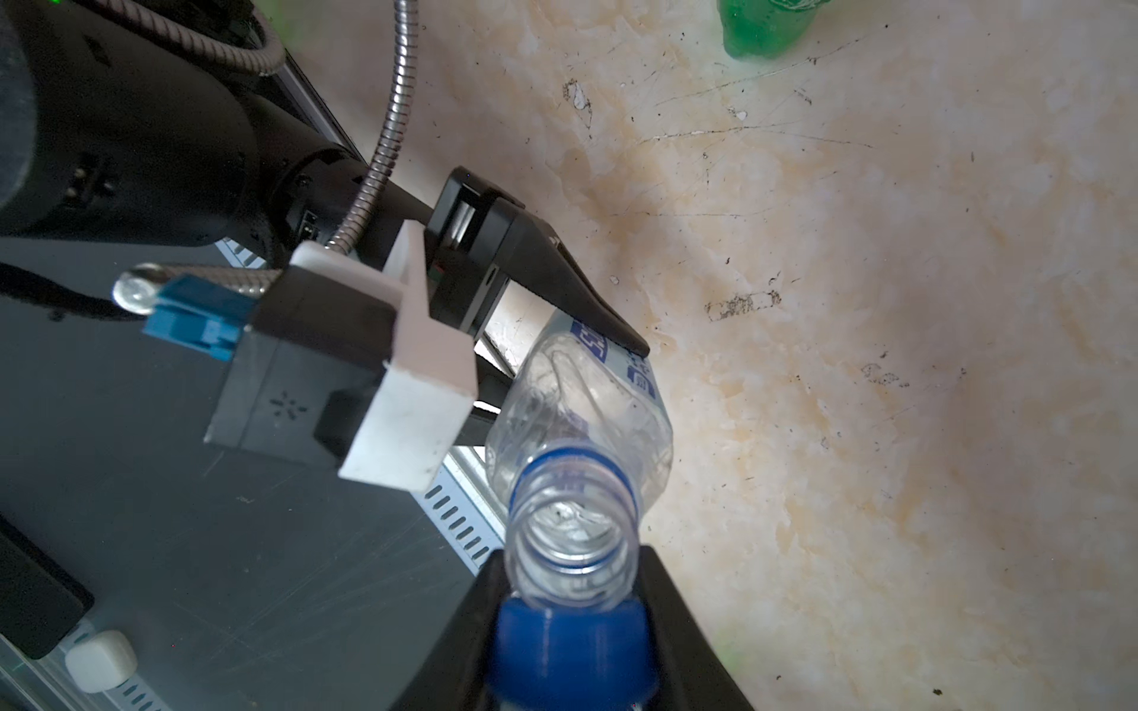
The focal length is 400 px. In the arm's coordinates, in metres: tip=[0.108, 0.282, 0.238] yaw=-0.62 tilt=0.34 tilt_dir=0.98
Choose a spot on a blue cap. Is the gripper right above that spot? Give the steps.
Blue cap: pixel (571, 660)
Where the gripper would land: (575, 576)
Gap right in the image ≈ -0.001 m
Gap up in the image ≈ 0.007 m (as if seen from straight overhead; perspective puts the point's pixel below the landing spot)
Image right, in the arm's axes = (cos(yaw), sin(yaw)) = (cos(-0.62), sin(-0.62)) = (0.814, -0.581)
Image up, in the arm's axes = (-sin(yaw), cos(yaw)) = (0.581, 0.814)
Move = gap right × image right + gap up × image up = -0.001 × (0.814, -0.581) + 0.007 × (0.581, 0.814) = (0.003, 0.006) m
Target = tip + move = (0.108, 0.282) + (0.003, 0.006) = (0.111, 0.288) m
Distance to move = √(0.003² + 0.006²) = 0.007 m
Lined up (within 0.02 m)? 0.007 < 0.02, so yes
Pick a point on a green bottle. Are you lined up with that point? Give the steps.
Green bottle: pixel (764, 25)
Where the gripper would land: (575, 576)
Gap right in the image ≈ 0.113 m
Gap up in the image ≈ 0.216 m
Image right, in the arm's axes = (cos(yaw), sin(yaw)) = (cos(-0.62), sin(-0.62)) = (0.814, -0.581)
Image up, in the arm's axes = (-sin(yaw), cos(yaw)) = (0.581, 0.814)
Move = gap right × image right + gap up × image up = 0.113 × (0.814, -0.581) + 0.216 × (0.581, 0.814) = (0.217, 0.110) m
Target = tip + move = (0.108, 0.282) + (0.217, 0.110) = (0.325, 0.392) m
Distance to move = √(0.217² + 0.110²) = 0.243 m
Lined up (within 0.02 m)? 0.243 ≥ 0.02, so no
